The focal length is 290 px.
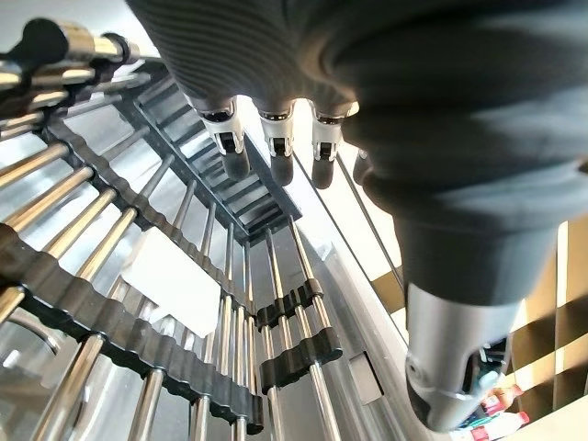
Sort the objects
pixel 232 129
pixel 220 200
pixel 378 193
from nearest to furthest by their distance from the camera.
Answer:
pixel 378 193 → pixel 232 129 → pixel 220 200

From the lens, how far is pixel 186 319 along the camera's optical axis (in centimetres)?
19.1

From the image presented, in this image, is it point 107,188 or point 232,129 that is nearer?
point 232,129

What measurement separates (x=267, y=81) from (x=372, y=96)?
0.039 metres

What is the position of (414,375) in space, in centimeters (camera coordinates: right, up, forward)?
(3.5, -4.2, 8.7)

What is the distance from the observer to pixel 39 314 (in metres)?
0.127

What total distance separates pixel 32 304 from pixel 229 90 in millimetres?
125

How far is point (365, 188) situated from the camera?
0.228 ft

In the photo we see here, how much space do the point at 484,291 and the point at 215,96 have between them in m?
0.093

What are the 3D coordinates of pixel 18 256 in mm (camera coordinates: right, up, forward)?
(-125, -9, 128)

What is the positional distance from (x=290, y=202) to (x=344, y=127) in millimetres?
340

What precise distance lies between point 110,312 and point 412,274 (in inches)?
5.96

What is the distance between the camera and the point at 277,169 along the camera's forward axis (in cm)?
18.2

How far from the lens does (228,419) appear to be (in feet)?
0.637

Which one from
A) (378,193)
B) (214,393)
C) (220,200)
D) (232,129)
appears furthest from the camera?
(220,200)

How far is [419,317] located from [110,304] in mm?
153

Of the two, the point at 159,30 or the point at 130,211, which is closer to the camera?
the point at 159,30

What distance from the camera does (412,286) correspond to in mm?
73

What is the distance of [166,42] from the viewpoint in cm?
7.2

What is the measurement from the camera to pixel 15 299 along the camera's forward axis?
0.387 feet

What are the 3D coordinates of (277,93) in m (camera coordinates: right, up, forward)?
(-0.007, 0.044, 0.088)

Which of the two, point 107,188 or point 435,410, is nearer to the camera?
point 435,410

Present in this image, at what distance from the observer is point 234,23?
0.064m
